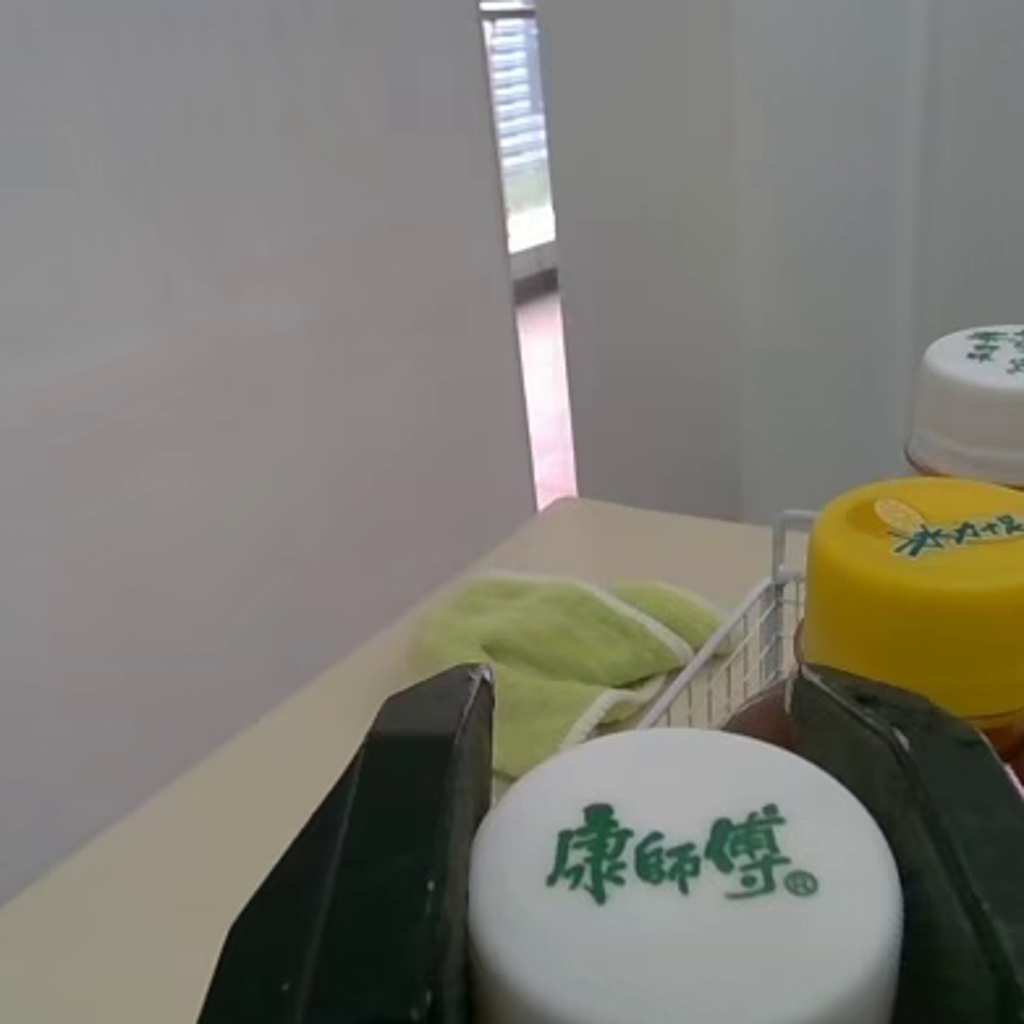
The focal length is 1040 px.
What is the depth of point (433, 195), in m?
0.819
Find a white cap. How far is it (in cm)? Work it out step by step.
Pixel: (684, 951)
Edge pixels: (475, 976), (896, 976)
Size in the image = 896 − 475 = 421 px
True size ≈ 2.7 cm
Distance = focal length × true size / size in the image = 1040 × 2.7 / 421 = 6.7 cm
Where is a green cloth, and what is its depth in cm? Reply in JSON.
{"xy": [553, 656], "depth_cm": 53.8}
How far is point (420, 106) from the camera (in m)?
0.787
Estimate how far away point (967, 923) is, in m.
0.062
